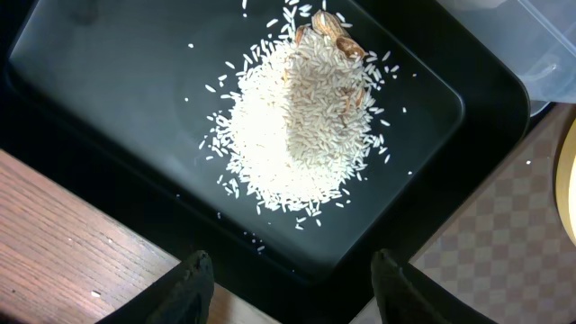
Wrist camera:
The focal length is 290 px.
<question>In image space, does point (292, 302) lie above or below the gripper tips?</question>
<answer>Below.</answer>
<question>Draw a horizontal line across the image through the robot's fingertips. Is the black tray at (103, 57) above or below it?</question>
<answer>Above.</answer>
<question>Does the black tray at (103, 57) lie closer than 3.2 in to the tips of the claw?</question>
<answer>Nope.</answer>
